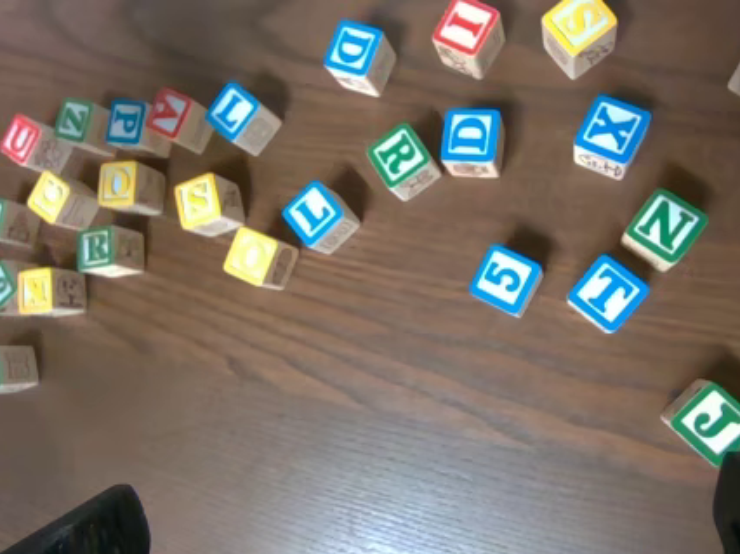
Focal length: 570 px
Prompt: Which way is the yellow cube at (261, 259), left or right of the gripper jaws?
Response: left

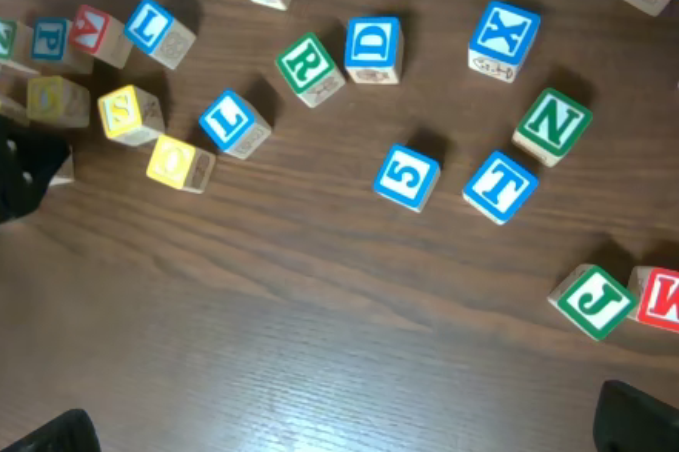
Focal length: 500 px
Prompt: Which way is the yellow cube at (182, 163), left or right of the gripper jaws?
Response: left

